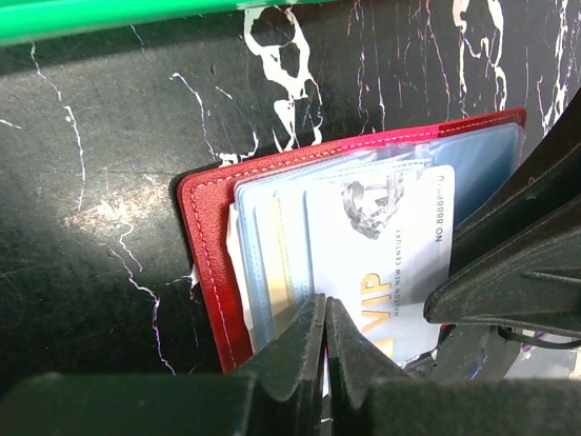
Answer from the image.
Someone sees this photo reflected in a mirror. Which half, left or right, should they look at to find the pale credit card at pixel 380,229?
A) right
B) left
B)
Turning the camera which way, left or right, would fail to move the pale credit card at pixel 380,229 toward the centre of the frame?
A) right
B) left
B)
